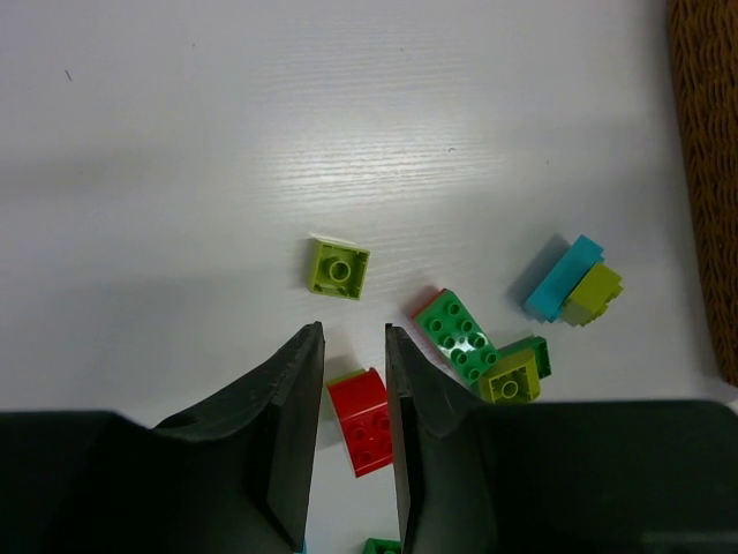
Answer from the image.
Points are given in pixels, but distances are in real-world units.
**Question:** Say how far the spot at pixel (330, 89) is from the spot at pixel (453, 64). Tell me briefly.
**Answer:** The distance is about 0.085 m.

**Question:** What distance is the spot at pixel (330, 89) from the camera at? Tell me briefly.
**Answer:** Around 0.274 m.

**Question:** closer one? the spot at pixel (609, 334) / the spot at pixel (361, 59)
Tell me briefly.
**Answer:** The spot at pixel (361, 59) is closer to the camera.

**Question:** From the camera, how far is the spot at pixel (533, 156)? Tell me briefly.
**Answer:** I'd say 0.324 m.

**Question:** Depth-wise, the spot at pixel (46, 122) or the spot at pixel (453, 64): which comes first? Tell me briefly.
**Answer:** The spot at pixel (46, 122).

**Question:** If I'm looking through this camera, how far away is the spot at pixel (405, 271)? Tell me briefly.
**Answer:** I'd estimate 0.311 m.

